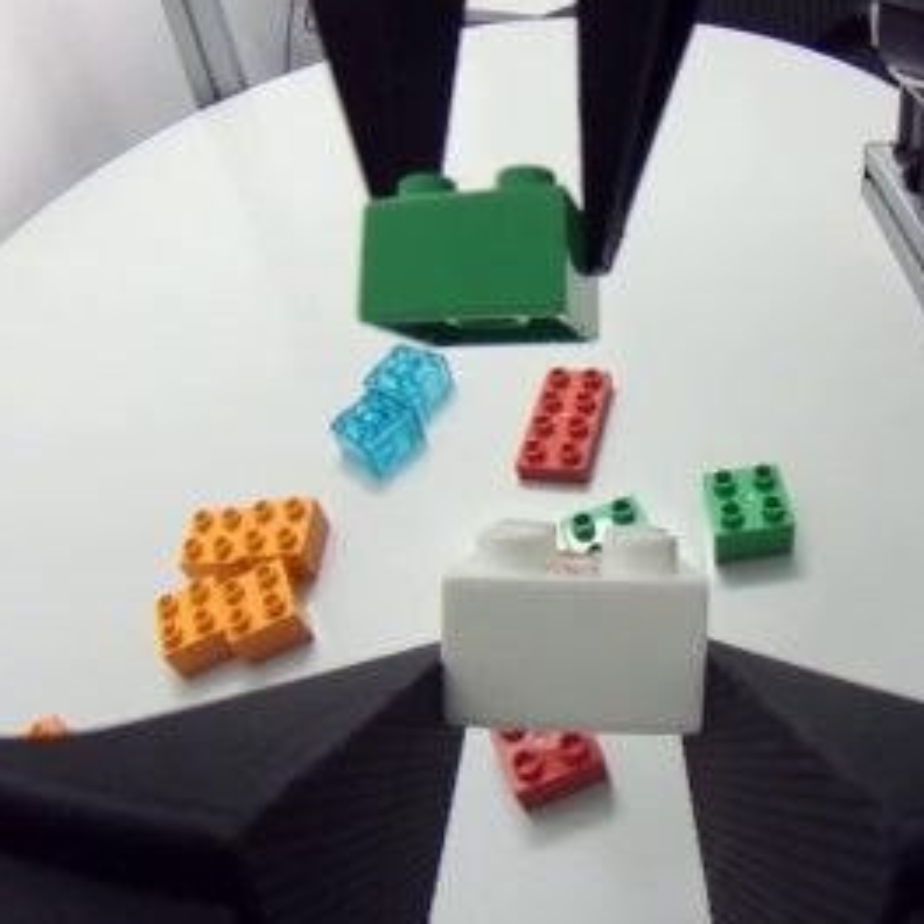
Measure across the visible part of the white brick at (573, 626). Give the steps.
True size ~ 3.3 cm
Endpoints: (442, 626), (708, 626)
Size in the image = 708 - 442 = 266 px
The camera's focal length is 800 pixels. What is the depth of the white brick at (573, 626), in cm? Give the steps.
Depth = focal length * true size / size in the image = 800 * 3.3 / 266 = 9.9 cm
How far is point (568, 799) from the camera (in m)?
0.246
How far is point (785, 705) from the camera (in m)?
0.068
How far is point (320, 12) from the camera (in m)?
0.119
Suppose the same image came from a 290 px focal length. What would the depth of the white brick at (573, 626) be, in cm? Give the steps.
Depth = focal length * true size / size in the image = 290 * 3.3 / 266 = 3.6 cm
